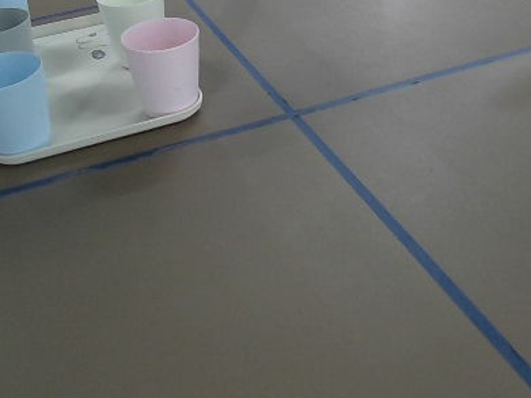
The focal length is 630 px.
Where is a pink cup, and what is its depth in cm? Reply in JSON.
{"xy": [177, 80], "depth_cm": 60.3}
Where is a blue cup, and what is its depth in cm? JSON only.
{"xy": [19, 107], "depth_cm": 55.9}
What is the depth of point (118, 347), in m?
0.40
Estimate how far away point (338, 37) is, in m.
0.76
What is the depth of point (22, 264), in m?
0.48
